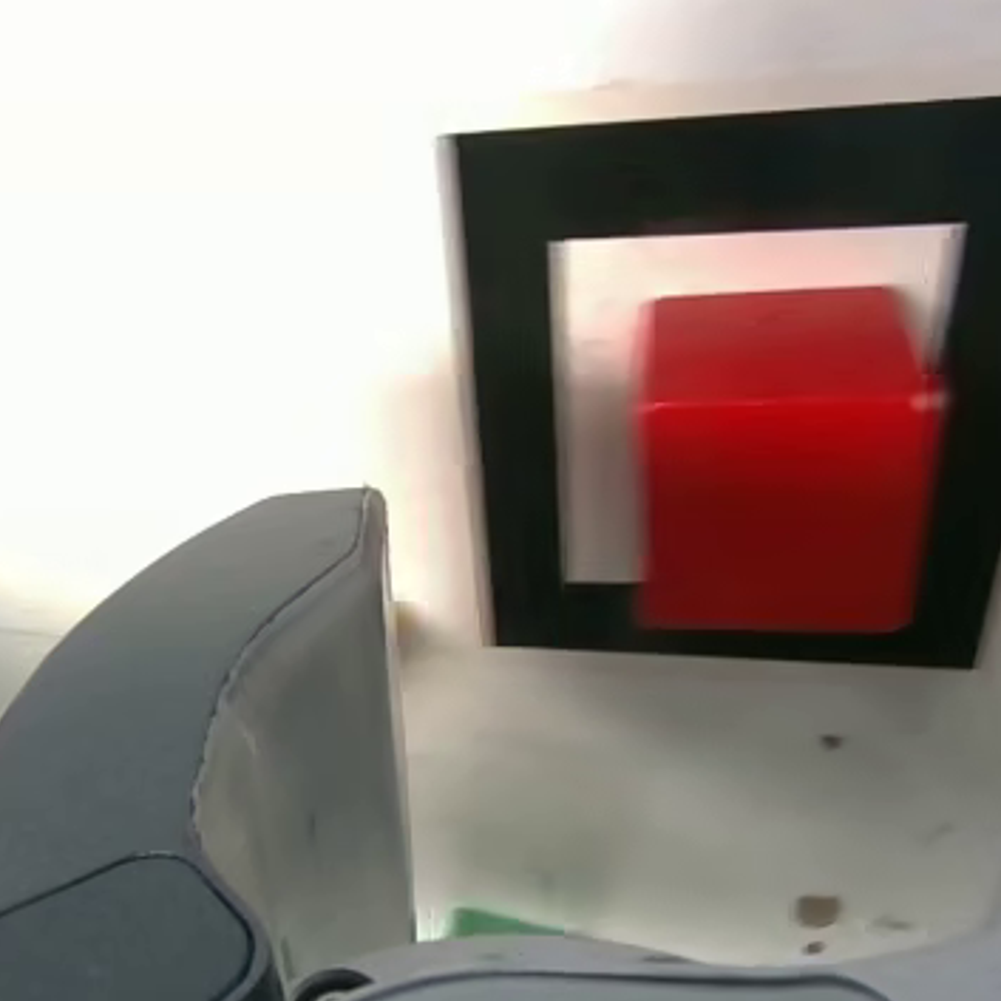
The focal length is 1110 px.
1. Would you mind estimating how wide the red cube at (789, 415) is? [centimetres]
About 4.0 centimetres
